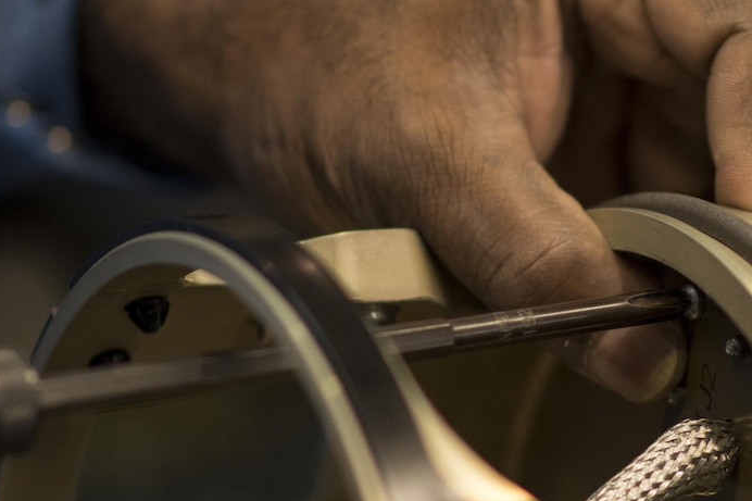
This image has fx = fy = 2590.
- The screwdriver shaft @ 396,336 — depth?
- 415 millimetres
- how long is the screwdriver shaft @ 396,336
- 105 millimetres
